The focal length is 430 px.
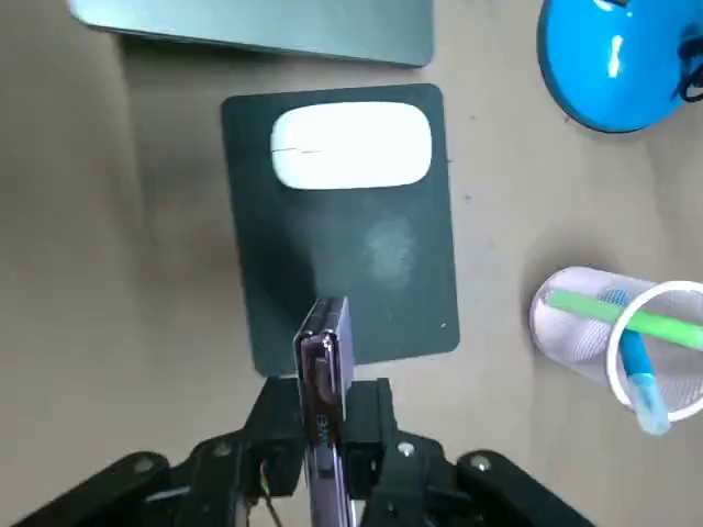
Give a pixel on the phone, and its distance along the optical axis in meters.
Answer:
(326, 351), 0.120 meters

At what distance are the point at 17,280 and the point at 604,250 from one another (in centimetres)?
45.0

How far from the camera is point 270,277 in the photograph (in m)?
0.32

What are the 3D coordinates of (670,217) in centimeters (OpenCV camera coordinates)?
(26.8, -4.3, 35.7)

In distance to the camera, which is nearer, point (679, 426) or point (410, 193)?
point (410, 193)

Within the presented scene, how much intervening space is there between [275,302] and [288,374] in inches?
2.27

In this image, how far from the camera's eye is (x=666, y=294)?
0.944 ft

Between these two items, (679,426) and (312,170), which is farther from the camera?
(679,426)

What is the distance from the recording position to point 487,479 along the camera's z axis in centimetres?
9.1

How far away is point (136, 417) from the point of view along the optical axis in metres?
0.32

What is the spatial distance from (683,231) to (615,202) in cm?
7.1

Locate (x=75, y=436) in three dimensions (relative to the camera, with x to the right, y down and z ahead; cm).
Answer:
(-20.8, 12.5, 31.3)

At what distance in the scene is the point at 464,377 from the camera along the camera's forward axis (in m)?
0.35

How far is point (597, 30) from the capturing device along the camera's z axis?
32.2cm

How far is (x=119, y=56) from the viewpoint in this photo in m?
0.29

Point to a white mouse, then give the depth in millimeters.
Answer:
(349,144), 289 millimeters

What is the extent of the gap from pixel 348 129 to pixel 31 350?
275 mm

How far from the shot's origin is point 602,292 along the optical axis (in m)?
0.29
